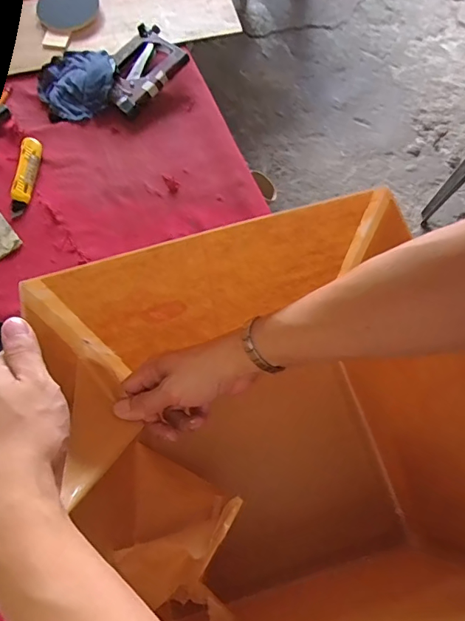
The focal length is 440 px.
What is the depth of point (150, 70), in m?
0.804
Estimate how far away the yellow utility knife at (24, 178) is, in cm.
73.4
